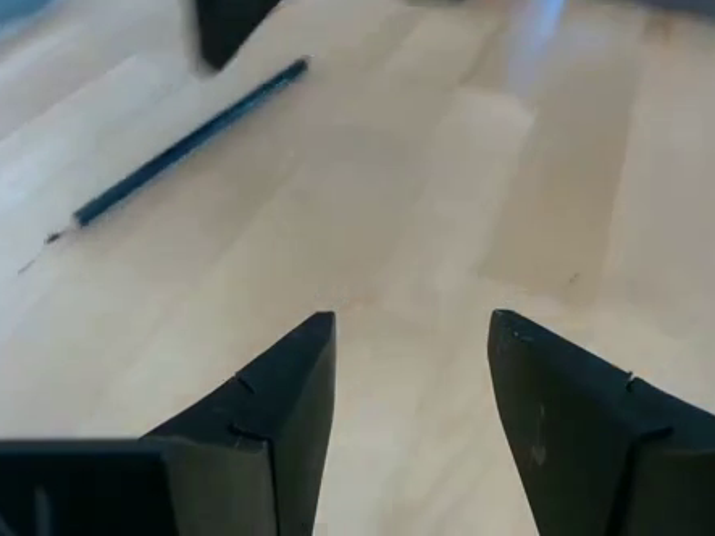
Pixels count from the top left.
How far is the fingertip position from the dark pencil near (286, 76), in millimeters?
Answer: 229
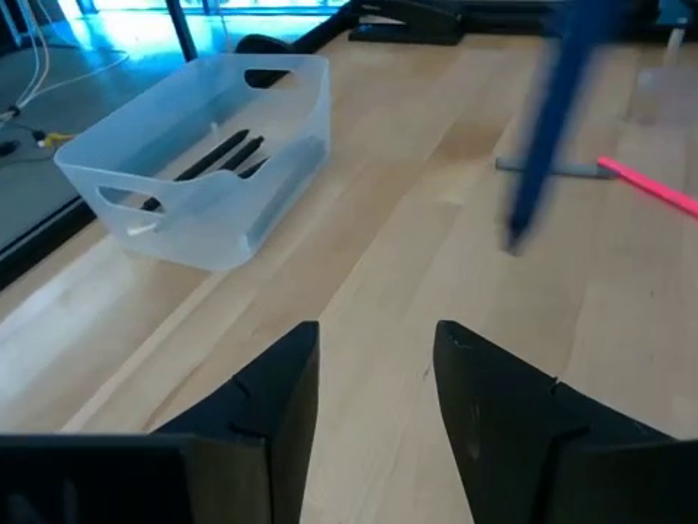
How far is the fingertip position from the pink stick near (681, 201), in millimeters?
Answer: 320
